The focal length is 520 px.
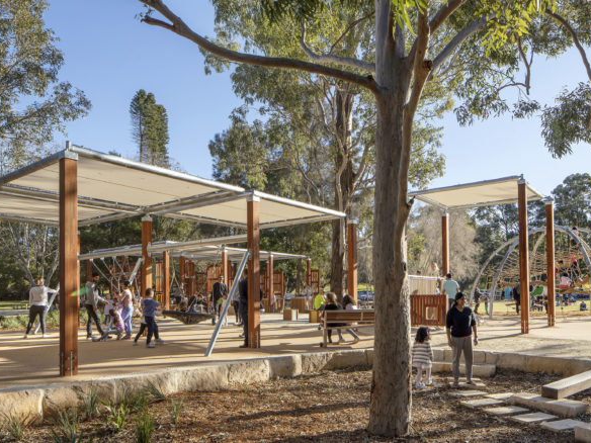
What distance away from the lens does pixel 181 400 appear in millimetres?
6996

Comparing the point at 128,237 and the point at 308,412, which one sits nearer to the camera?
the point at 308,412

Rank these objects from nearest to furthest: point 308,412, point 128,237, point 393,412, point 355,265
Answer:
1. point 393,412
2. point 308,412
3. point 355,265
4. point 128,237

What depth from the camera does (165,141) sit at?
1526 inches

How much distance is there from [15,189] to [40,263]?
2160 centimetres

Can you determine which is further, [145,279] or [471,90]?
[145,279]

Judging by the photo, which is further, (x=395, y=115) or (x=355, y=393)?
(x=355, y=393)

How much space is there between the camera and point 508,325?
49.0 feet

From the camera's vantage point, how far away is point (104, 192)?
11.7 meters

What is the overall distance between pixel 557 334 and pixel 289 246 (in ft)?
75.0

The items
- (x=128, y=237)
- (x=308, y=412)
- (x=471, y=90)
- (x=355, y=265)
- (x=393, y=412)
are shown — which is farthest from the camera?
(x=128, y=237)

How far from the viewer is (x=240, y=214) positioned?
14.5 metres

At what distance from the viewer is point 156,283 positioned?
85.7ft

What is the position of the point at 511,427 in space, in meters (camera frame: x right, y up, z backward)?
(2.53, -2.41, -5.88)

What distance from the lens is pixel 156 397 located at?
22.7 feet

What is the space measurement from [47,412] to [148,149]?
32.0 m

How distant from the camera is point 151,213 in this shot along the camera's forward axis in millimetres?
13860

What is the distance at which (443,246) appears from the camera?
15314 millimetres

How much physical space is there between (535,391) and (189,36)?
6.65 meters

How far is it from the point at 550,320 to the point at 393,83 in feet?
35.9

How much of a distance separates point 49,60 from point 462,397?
18.3 metres

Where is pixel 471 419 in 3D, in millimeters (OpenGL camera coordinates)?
(2157, -2430, -6199)

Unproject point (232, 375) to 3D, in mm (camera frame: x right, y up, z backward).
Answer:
(-963, -2373, -8030)
